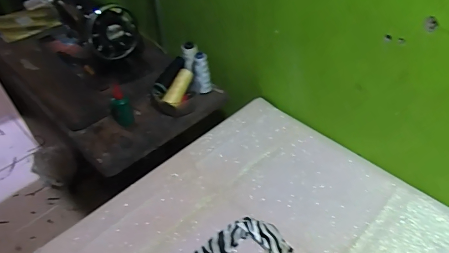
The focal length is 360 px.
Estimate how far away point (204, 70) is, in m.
0.950
